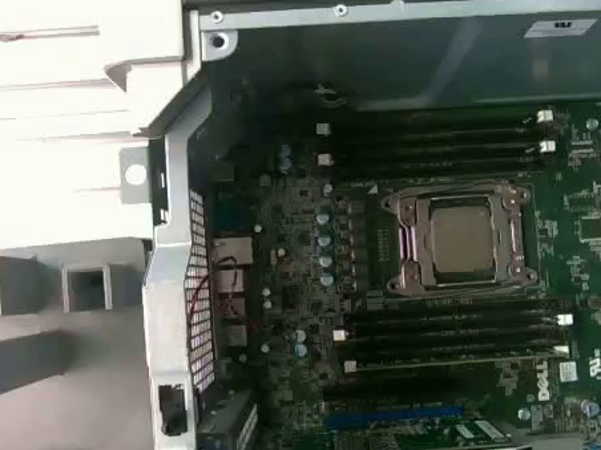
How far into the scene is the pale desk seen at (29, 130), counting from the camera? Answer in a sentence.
From the lens, the pale desk seen at (29, 130) is about 39.3 cm away.
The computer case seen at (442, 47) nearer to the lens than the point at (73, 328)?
yes
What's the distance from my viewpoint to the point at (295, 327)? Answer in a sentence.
From the lens, the point at (295, 327) is about 35.2 cm away.
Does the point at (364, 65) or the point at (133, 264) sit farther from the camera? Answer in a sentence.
Seen from the camera, of the point at (364, 65) and the point at (133, 264) the further one is the point at (133, 264).
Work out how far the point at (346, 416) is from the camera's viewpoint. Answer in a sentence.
In camera coordinates, the point at (346, 416) has a depth of 34.3 cm.
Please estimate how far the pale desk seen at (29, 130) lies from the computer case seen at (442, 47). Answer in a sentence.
Measured point to point, the pale desk seen at (29, 130) and the computer case seen at (442, 47) are 29.4 cm apart.
